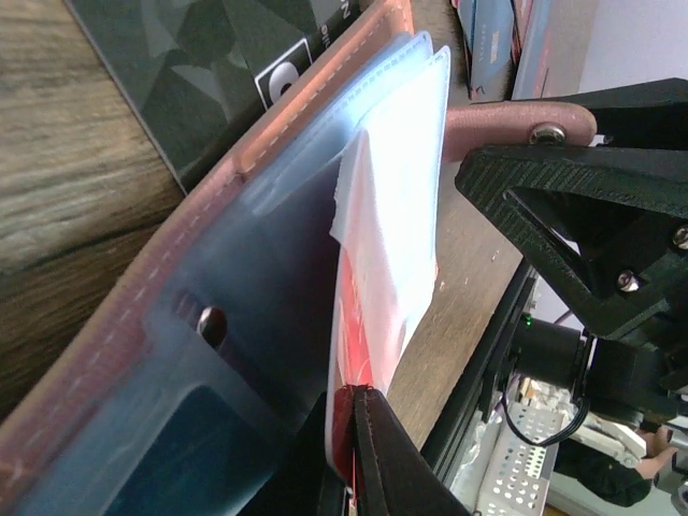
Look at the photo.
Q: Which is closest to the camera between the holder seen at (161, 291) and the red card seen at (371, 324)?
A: holder
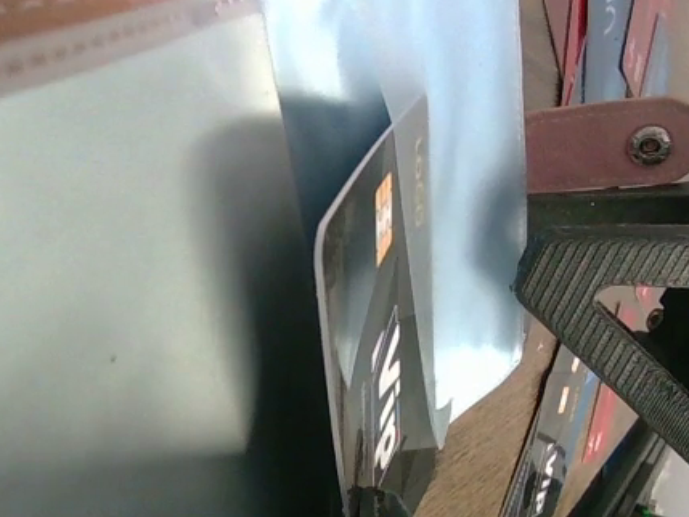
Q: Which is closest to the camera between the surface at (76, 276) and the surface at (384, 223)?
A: surface at (76, 276)
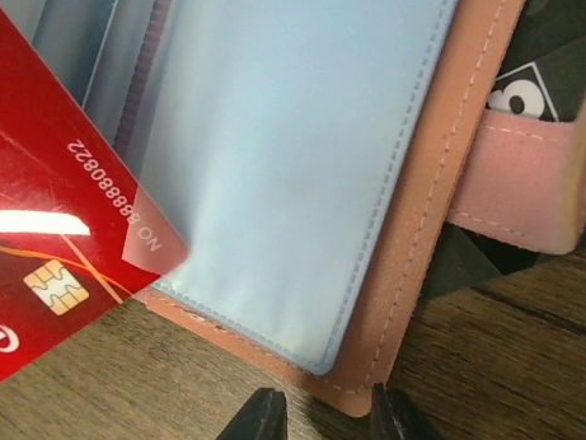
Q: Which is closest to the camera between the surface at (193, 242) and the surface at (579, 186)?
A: surface at (579, 186)
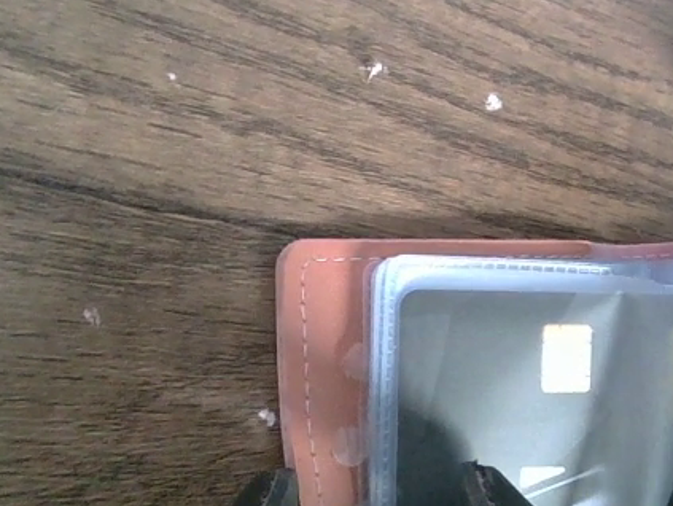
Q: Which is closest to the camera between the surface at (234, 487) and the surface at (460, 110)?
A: surface at (234, 487)
